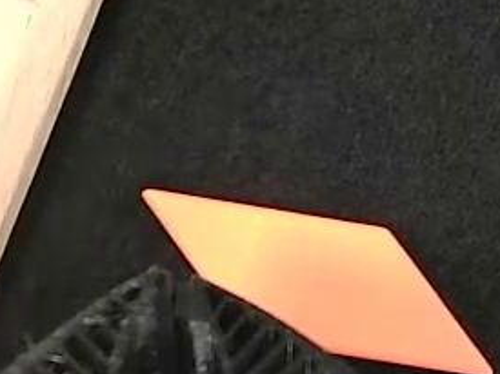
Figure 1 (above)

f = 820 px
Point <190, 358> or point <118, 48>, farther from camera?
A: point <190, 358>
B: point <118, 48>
B: point <118, 48>

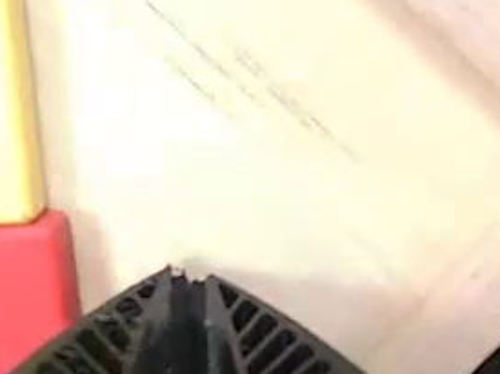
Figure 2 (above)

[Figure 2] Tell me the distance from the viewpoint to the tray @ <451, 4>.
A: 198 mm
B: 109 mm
B: 109 mm

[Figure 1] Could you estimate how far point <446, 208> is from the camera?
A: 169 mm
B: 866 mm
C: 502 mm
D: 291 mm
A: 169 mm

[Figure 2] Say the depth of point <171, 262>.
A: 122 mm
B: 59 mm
A: 122 mm

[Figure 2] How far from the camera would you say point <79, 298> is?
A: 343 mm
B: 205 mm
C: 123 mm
C: 123 mm

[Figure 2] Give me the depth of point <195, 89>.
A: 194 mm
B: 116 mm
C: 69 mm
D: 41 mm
B: 116 mm

